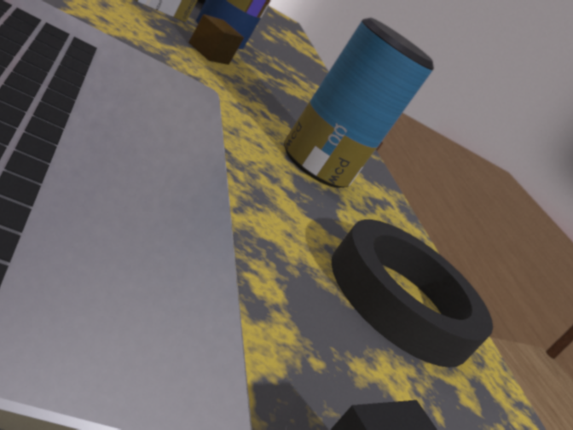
From the camera, how far is the can seen at (357,103)? Tell me briefly. -> Estimated at 0.462 metres.
Please compute the straight-line distance between the can seen at (357,103) and the cube seen at (216,39). Tell me briefly. -> Close to 0.187 metres.
Depth estimate for the cube seen at (216,39), please. Tell me briefly. -> About 0.583 metres.
Determine whether point (375,61) is located at a distance greater than 1.1 metres from the camera. -> no
Give me the depth of point (342,97). Answer in a sentence. -> Its depth is about 0.466 metres.
If I'm looking through this camera, how far away is point (280,118)? Answer in a sentence. -> I'd estimate 0.572 metres.
Tell me the distance from the viewpoint to point (312,75). Tell me briefly. -> Roughly 0.783 metres.
Depth to point (369,273), please. Tell me briefly. -> Close to 0.357 metres.
